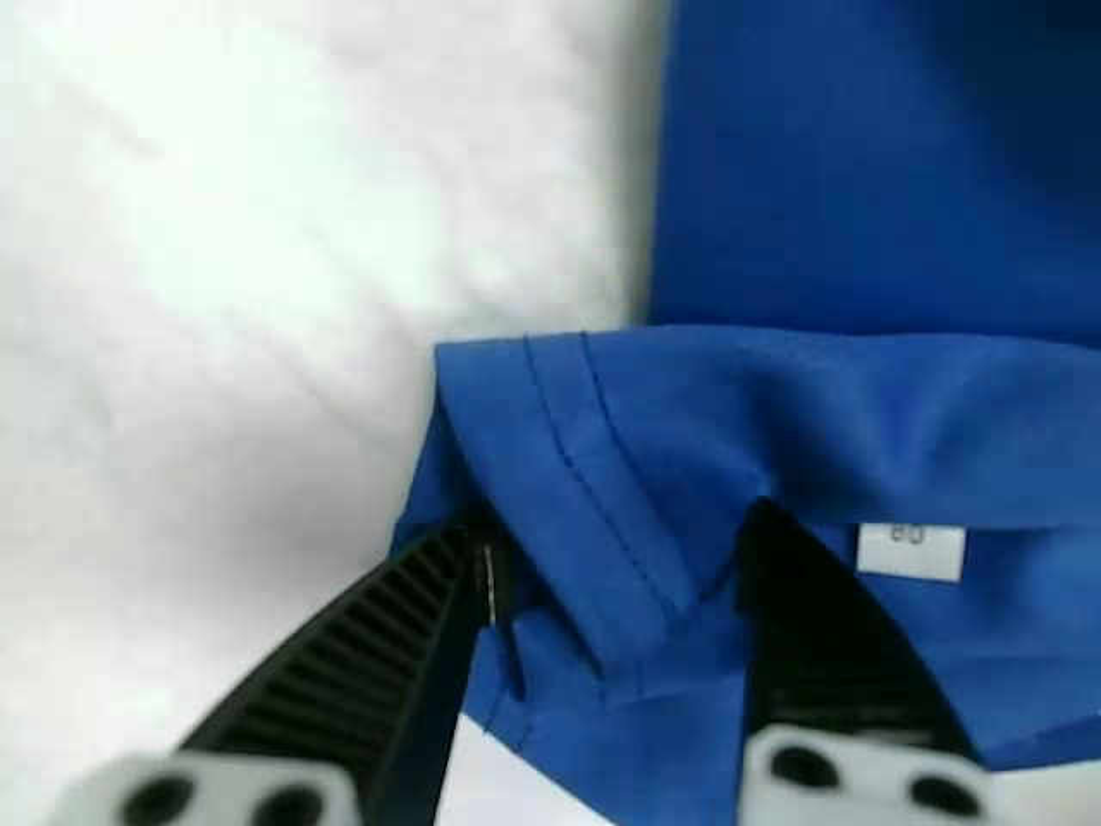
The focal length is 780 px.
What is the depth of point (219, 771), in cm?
7.4
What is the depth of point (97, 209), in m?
0.109
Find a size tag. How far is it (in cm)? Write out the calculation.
Location: (909, 542)
Edge pixels: (857, 545), (963, 555)
Span in pixels = sqrt((963 - 857)^2 + (555 - 545)^2) = 106 px
True span ≈ 1.8 cm
Depth = focal length * true span / span in pixels = 780 * 1.8 / 106 = 13.2 cm
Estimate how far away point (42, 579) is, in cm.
13.6
